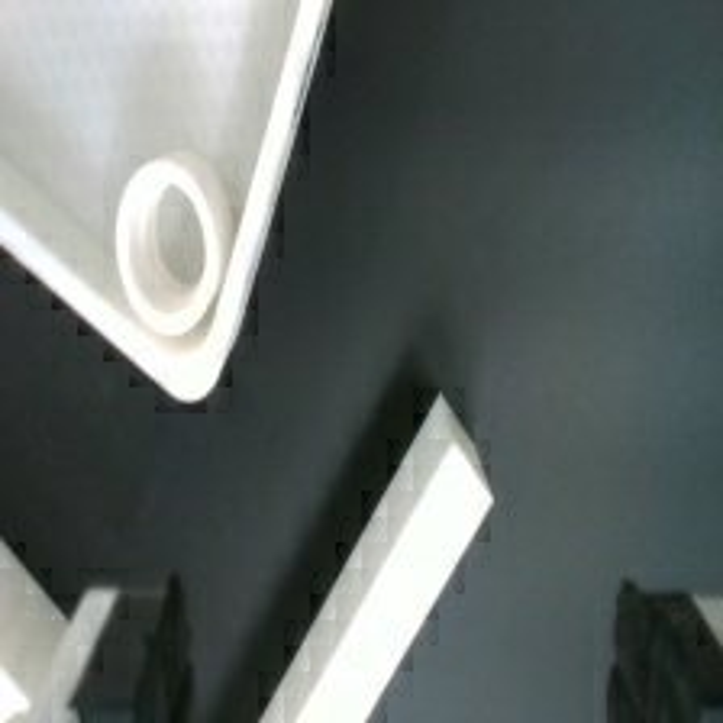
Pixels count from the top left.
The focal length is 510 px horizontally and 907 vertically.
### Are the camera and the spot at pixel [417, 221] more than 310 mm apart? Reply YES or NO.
NO

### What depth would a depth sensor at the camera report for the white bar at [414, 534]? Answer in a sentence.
The camera's distance to the white bar at [414, 534] comes out to 189 mm.

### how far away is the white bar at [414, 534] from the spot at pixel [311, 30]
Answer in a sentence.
The 3D distance between the spot at pixel [311, 30] and the white bar at [414, 534] comes to 105 mm.

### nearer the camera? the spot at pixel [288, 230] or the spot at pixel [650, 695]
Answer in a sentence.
The nearer to the camera, of the spot at pixel [288, 230] and the spot at pixel [650, 695], is the spot at pixel [650, 695].

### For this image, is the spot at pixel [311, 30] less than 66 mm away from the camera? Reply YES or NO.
NO

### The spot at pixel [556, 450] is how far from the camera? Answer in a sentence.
Along the camera's viewing axis, the spot at pixel [556, 450] is 217 mm out.

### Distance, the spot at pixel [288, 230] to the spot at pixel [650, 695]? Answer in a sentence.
Measured point to point, the spot at pixel [288, 230] and the spot at pixel [650, 695] are 152 mm apart.

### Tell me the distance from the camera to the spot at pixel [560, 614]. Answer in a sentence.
The spot at pixel [560, 614] appears at a camera distance of 230 mm.

